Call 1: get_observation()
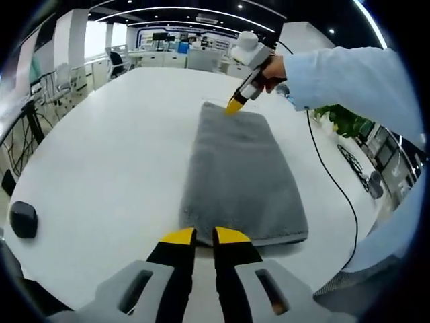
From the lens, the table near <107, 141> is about 22.4 cm away.
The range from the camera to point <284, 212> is 16.9 cm.
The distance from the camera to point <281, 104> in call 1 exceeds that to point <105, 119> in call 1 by 42.7 cm.
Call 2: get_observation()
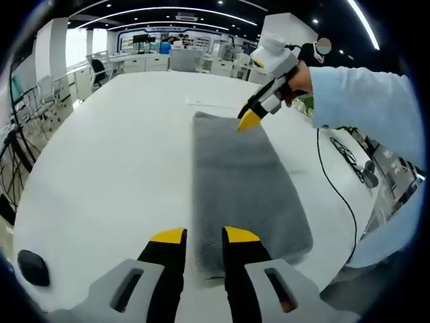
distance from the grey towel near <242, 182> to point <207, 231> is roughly 10.5 cm
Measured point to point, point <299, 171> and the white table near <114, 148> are 42.3 cm apart.
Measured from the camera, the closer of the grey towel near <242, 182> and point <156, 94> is the grey towel near <242, 182>.
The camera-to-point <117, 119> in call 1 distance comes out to 27.8 cm.
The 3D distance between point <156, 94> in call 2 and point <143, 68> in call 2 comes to 225.7 cm.
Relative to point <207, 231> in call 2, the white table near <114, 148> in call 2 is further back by 8.0 cm.
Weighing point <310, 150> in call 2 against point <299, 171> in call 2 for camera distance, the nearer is point <299, 171> in call 2.
